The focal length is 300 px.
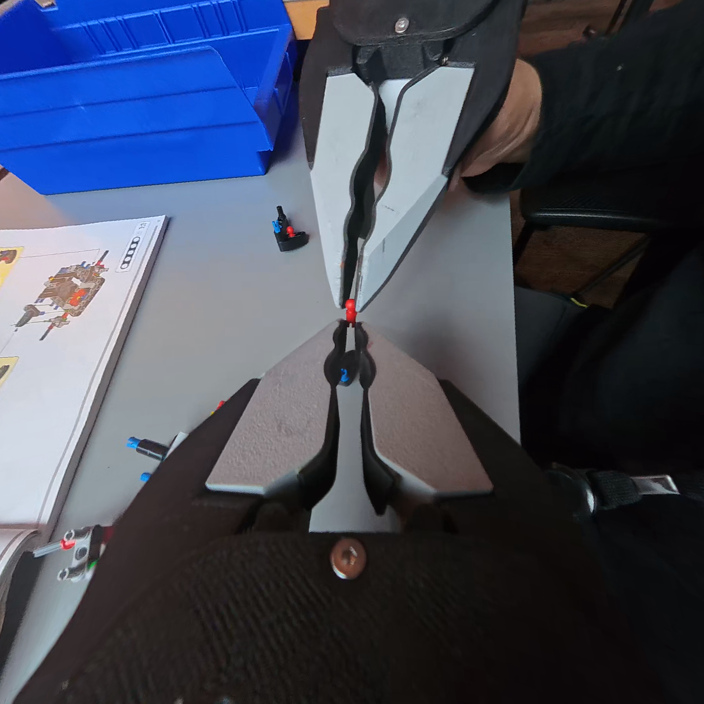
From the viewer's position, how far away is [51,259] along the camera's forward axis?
0.902 ft

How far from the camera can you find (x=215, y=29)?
1.129ft

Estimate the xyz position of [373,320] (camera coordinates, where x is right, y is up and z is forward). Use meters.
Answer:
(0.016, 0.022, 0.212)

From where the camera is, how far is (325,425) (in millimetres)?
79

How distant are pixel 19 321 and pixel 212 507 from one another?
0.313 metres

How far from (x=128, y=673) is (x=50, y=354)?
27.6 cm

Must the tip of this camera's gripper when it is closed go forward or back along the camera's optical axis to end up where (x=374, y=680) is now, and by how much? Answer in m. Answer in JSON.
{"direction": "back", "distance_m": 0.114}

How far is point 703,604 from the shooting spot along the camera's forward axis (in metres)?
0.119

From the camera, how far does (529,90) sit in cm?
17.3

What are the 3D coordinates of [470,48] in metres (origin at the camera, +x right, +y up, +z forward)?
(0.046, 0.117, 0.114)

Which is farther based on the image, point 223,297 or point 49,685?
point 223,297

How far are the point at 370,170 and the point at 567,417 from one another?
0.192 metres

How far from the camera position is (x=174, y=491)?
0.209ft

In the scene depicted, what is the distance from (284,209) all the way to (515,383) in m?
0.244

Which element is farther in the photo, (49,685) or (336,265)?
(336,265)

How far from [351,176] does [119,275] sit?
0.236m

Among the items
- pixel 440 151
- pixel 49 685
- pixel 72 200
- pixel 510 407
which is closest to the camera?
pixel 49 685

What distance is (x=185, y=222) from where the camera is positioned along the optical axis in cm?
28.5

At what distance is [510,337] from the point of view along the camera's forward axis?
0.194 m

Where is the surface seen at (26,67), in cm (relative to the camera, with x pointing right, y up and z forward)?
(-35.7, 31.2, 32.4)

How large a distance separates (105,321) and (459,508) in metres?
0.282

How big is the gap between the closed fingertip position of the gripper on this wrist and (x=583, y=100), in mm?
228

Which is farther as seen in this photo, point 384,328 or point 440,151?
point 384,328

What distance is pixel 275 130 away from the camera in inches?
11.15

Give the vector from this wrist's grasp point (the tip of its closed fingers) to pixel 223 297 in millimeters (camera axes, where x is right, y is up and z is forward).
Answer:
(-103, 29, 85)

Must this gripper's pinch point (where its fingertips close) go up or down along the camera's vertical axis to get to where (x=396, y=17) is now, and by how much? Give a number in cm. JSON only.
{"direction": "up", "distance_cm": 12.0}

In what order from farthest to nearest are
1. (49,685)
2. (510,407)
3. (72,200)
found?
(72,200) → (510,407) → (49,685)
